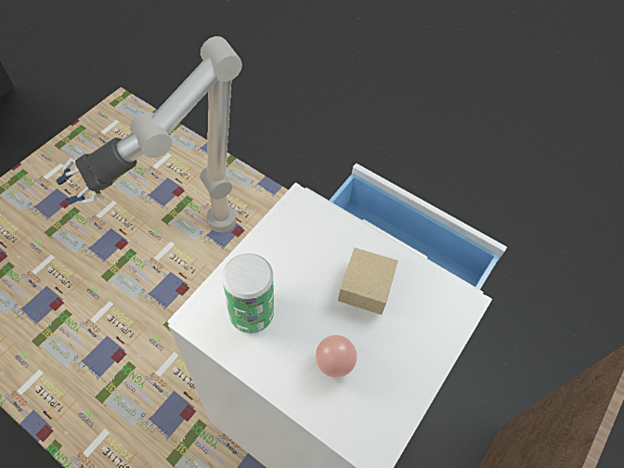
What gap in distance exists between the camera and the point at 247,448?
3.936ft

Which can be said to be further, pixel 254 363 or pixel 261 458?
pixel 261 458

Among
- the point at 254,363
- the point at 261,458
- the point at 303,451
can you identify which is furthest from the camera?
the point at 261,458

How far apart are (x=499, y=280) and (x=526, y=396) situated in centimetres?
46.8

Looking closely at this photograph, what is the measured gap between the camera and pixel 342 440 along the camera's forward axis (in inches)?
27.81

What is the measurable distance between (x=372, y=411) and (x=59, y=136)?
4.716 ft

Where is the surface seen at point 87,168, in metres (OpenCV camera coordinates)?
(-0.460, -0.134, 1.096)

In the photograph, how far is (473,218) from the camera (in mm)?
2414

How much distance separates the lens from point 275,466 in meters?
1.128

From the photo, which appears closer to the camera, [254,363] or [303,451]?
[254,363]

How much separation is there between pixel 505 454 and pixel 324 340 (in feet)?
3.882

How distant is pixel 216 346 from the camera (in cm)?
76.4

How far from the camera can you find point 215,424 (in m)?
1.238

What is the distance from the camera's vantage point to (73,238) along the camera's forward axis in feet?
4.973

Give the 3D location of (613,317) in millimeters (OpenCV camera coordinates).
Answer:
(1187, 328, 2195)

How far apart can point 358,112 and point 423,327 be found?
2065mm

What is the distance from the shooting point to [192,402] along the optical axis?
129.3 centimetres

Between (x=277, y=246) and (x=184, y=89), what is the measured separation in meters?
0.425

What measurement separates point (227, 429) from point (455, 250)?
61.9cm

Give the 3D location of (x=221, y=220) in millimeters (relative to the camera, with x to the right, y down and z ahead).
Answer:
(-257, -38, 1527)

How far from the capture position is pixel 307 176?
249.1cm

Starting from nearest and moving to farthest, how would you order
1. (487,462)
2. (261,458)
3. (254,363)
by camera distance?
(254,363) → (261,458) → (487,462)
